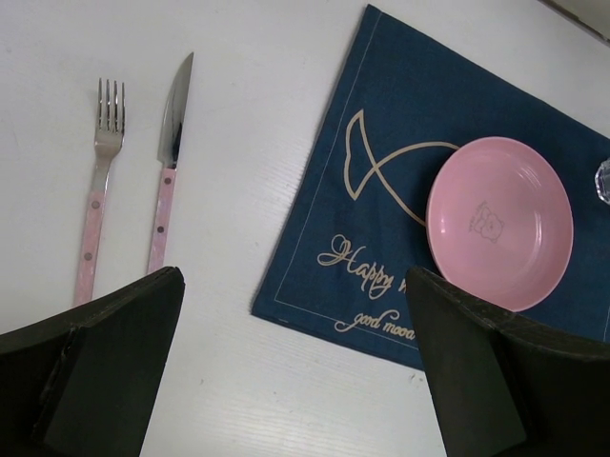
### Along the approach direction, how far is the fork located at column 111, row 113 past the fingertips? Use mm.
219

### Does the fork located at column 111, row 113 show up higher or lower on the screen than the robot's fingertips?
higher

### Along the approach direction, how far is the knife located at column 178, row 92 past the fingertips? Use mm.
250

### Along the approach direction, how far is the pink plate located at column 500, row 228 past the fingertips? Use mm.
200

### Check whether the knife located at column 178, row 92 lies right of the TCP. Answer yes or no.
no

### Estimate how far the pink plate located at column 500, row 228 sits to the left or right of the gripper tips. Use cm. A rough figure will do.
24 to the right

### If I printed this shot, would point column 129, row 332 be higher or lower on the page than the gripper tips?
lower

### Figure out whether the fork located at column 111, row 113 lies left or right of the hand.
left

